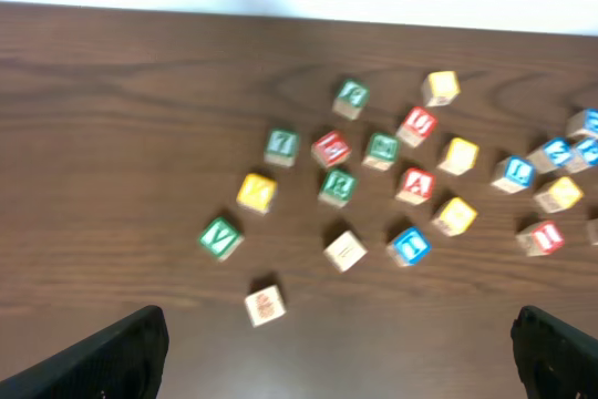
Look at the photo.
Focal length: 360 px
In the real world, how wide is the yellow cube at column 257, row 193? -> 3.3 centimeters
Quick check: width of the fish-picture cube at column 419, row 123? -> 3.4 centimeters
Give me the depth of the fish-picture cube at column 419, row 123. -> 41.5 centimeters
Give me the depth of the yellow cube at column 257, row 193. -> 37.4 centimeters
